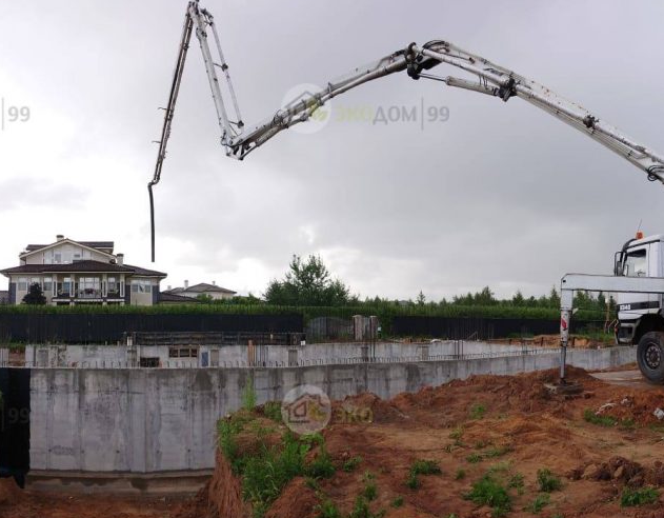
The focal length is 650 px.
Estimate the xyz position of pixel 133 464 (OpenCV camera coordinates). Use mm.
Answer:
(-5550, 5760, 18526)

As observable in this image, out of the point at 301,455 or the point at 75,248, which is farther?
the point at 75,248

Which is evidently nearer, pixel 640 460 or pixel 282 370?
pixel 640 460

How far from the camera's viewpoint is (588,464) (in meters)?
7.79

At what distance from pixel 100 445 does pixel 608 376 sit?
14129mm

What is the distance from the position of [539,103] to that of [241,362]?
1796 centimetres

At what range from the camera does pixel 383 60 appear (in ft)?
62.2

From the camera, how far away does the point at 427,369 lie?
67.1 feet

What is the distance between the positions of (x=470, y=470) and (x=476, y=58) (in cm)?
1244

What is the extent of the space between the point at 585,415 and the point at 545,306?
41.3 metres

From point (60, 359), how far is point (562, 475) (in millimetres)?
27047

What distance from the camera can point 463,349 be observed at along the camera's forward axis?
29352mm

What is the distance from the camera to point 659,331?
48.2 ft

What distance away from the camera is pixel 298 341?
33544 mm

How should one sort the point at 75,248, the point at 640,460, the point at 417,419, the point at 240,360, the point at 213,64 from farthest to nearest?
the point at 75,248 → the point at 240,360 → the point at 213,64 → the point at 417,419 → the point at 640,460

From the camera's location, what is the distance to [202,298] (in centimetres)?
5508

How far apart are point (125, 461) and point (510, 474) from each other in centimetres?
1337

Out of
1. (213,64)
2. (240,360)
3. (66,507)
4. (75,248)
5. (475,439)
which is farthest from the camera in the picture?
(75,248)

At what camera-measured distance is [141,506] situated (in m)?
17.4

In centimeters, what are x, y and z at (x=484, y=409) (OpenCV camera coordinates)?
(307, 302, 1300)

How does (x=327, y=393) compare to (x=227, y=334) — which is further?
(x=227, y=334)

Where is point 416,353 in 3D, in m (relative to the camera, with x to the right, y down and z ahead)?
(3.78, 4.23, 29.12)

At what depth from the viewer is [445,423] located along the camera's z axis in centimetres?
1242
